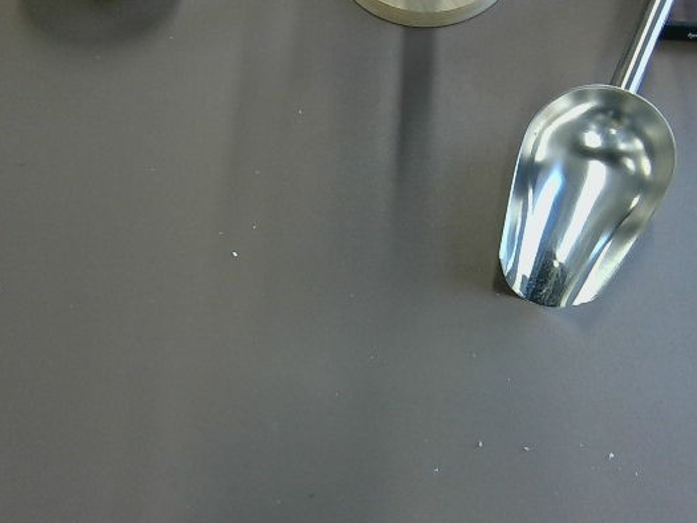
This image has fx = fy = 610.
From this vantage point, how far off is pixel (619, 305) (cm)? Format: JSON
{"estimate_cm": 40.4}
From this vantage point, how far off is pixel (541, 33) (cm)? Format: JSON
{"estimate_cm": 46.4}
From this vantage point, how far off is pixel (199, 45) (cm)? Format: JSON
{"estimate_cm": 47.8}
From this vantage point, how far off is pixel (36, 213) (cm)? Format: JSON
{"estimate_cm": 44.5}
From this vantage point, how far off is pixel (65, 502) (cm)? Format: JSON
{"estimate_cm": 39.0}
